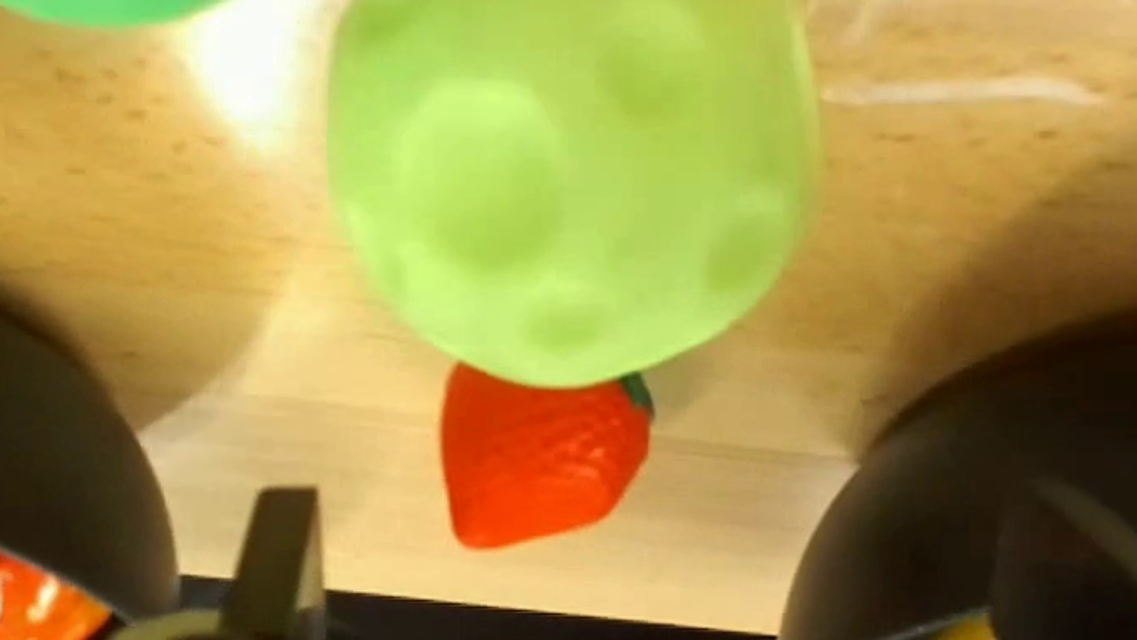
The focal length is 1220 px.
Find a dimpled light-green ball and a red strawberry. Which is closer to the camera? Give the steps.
Dimpled light-green ball: pixel (570, 131), depth ≈ 13.2 cm
Red strawberry: pixel (545, 454), depth ≈ 23.3 cm
Depths: 13.2 < 23.3
Closer: dimpled light-green ball
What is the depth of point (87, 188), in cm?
22.9
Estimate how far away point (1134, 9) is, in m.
0.17
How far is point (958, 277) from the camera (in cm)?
22.5
